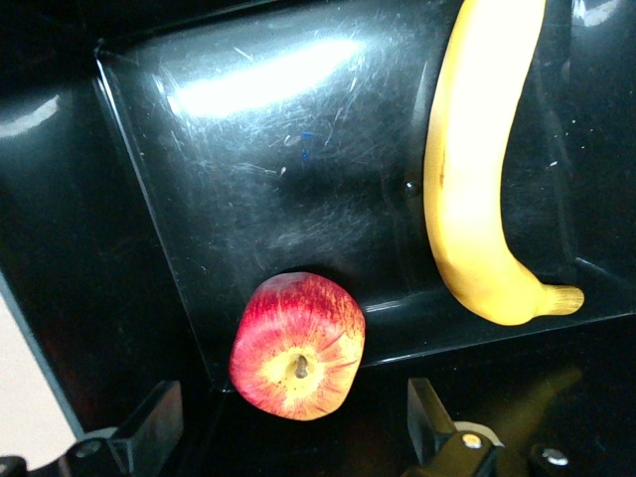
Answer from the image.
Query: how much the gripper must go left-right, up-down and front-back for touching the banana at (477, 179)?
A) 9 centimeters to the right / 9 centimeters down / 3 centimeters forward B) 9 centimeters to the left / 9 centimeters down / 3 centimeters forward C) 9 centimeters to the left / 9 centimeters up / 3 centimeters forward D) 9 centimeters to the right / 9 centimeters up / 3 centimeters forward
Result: D) 9 centimeters to the right / 9 centimeters up / 3 centimeters forward
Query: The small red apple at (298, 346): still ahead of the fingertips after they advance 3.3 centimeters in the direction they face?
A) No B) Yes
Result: A) No
